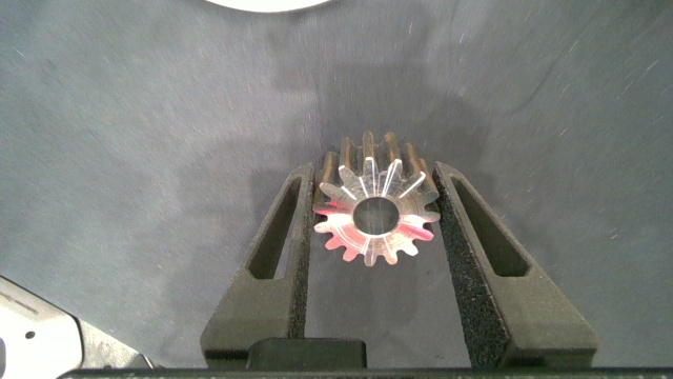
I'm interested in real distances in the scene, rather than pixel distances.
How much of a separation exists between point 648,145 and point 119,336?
0.922 feet

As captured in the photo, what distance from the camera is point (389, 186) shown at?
107 millimetres

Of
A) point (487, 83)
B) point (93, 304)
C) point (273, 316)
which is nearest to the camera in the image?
point (273, 316)

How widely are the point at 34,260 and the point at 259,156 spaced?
5.53 inches

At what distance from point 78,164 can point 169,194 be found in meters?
0.044

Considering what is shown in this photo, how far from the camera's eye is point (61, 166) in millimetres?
158

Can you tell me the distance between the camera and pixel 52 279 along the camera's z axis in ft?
0.605

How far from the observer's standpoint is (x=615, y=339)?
0.177 metres

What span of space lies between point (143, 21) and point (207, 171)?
0.063 metres

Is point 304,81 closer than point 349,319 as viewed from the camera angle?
Yes

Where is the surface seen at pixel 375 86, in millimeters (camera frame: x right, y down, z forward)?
(14, -41, 135)

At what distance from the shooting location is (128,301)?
18.7 centimetres

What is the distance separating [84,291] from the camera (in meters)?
0.186

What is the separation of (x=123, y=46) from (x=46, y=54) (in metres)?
0.033

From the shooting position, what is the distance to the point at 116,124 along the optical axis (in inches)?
5.83

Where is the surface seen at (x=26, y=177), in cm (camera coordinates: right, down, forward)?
(-14.9, -0.6, 16.1)

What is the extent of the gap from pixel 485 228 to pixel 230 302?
6.7 centimetres

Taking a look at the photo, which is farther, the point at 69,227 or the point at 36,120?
the point at 69,227

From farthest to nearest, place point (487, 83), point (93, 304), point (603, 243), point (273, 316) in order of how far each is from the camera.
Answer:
point (93, 304) > point (603, 243) > point (487, 83) > point (273, 316)

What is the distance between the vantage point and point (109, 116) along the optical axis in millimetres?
147

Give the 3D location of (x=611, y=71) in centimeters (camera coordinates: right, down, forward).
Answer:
(10.2, -4.5, 12.8)

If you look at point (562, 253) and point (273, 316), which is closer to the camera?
point (273, 316)

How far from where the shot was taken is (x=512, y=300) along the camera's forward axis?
0.228ft
